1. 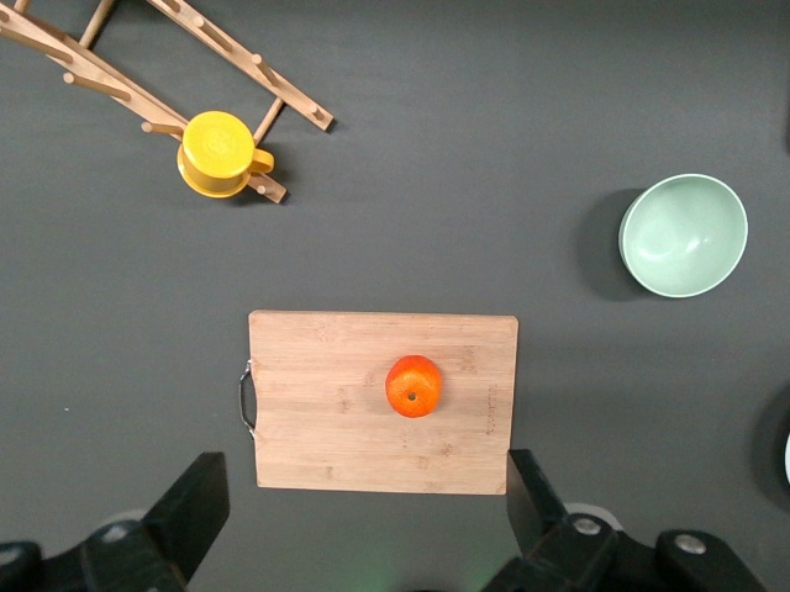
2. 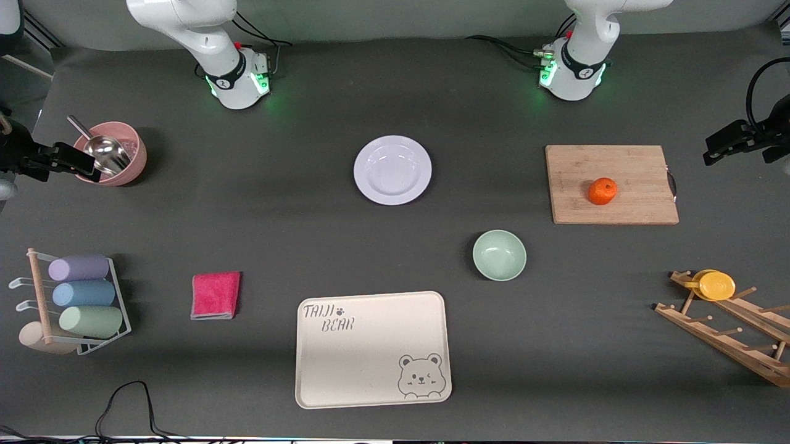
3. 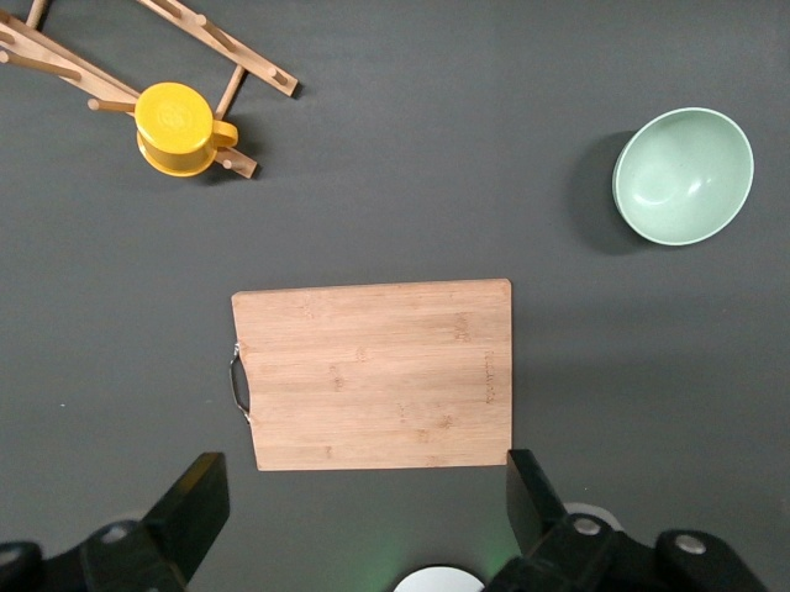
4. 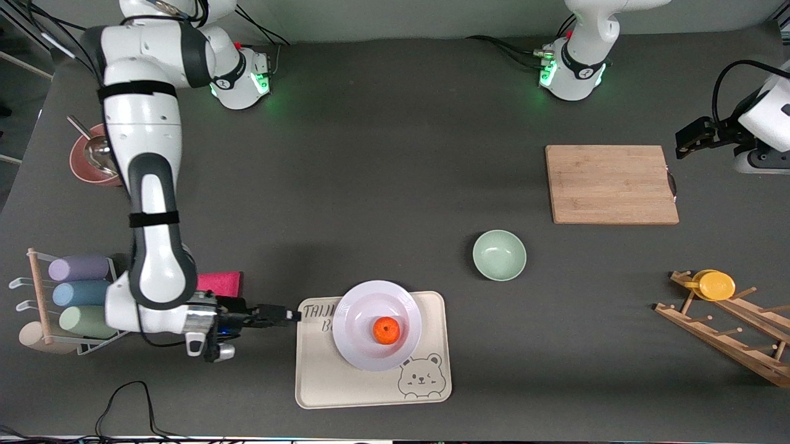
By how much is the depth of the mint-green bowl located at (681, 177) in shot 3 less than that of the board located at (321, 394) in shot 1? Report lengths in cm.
9.4 centimeters
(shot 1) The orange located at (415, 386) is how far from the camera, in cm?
54.4 centimeters
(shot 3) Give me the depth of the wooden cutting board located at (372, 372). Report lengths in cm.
59.0 centimeters
